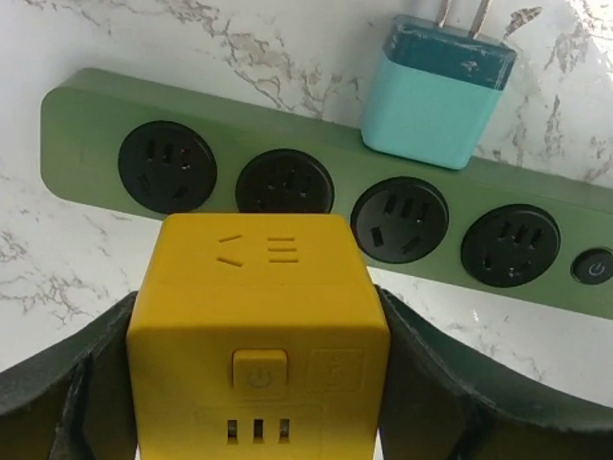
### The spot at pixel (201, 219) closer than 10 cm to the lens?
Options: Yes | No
No

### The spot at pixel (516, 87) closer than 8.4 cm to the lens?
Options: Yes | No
No

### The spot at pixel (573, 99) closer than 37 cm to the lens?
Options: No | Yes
Yes

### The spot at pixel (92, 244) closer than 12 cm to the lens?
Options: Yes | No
No

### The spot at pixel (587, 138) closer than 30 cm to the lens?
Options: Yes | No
Yes

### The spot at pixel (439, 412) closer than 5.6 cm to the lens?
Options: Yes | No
No

